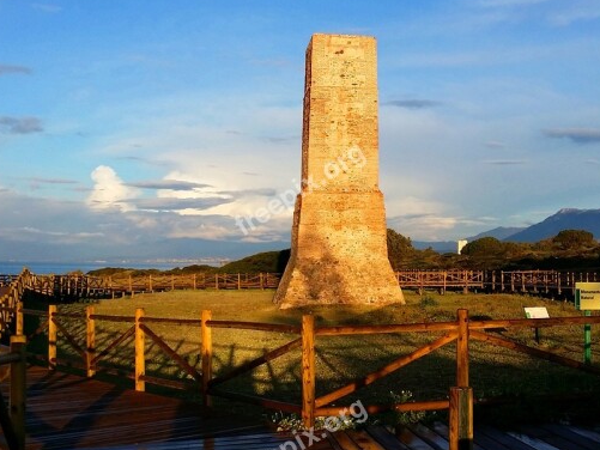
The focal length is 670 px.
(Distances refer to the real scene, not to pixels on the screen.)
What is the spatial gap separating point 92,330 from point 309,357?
4980mm

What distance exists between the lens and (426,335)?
17950 mm

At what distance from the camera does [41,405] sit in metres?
8.05

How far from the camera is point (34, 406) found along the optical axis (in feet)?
26.2

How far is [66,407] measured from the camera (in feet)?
25.6

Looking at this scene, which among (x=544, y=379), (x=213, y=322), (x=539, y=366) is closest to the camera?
(x=213, y=322)

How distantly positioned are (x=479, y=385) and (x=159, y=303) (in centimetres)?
2206

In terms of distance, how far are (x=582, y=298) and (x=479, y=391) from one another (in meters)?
3.47

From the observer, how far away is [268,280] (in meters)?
40.5

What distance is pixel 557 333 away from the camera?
57.3 ft

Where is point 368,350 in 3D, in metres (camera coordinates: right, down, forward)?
(1.58, 2.89, 15.41)

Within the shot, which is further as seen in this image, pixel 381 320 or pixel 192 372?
pixel 381 320

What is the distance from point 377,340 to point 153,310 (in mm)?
13088

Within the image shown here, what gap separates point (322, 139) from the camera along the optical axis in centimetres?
2330

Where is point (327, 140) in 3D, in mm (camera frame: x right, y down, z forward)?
(968, -2934, 23337)

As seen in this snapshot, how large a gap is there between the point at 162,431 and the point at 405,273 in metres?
32.7

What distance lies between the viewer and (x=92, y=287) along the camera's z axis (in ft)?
138

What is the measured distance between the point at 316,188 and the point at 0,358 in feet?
63.0

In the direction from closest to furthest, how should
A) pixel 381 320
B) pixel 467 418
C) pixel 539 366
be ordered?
1. pixel 467 418
2. pixel 539 366
3. pixel 381 320

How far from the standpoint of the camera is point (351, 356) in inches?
576

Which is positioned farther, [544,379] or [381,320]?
[381,320]

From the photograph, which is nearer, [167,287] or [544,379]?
[544,379]

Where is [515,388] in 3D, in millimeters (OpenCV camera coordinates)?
(2753, 2087, 8420)
